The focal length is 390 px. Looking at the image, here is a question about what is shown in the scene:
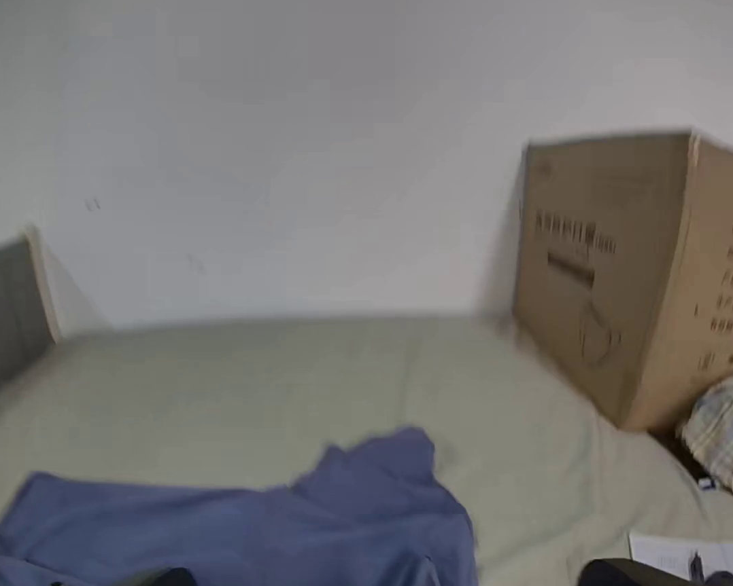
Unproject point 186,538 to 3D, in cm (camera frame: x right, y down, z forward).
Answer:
(-20.9, 25.9, 33.9)

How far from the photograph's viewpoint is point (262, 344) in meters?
0.89

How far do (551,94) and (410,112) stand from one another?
397mm

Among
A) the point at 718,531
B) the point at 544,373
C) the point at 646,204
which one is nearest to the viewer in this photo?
the point at 718,531

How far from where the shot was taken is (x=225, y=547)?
1.087 ft

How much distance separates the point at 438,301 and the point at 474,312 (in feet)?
0.37

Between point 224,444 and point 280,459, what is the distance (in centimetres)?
10.0

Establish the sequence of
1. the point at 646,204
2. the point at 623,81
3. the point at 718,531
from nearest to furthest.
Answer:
the point at 718,531 < the point at 646,204 < the point at 623,81

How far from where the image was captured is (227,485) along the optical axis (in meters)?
0.44

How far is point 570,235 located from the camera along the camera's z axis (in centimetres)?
76.2

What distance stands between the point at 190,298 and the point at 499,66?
1076 millimetres

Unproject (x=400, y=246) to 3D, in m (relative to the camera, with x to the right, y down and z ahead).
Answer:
(0.090, -0.130, 1.056)

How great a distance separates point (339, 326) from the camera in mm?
990

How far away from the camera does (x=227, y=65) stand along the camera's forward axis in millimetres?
907

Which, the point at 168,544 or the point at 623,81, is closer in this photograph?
the point at 168,544

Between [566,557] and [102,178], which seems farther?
[102,178]

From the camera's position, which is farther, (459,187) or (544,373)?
(459,187)

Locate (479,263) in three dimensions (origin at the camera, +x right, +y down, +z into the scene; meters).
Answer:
(0.314, -0.092, 1.067)

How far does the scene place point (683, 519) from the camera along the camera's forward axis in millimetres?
325

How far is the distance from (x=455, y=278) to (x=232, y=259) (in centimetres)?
62.7

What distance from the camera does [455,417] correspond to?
58.4cm

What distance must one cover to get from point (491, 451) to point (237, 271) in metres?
0.84

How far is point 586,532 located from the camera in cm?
33.7
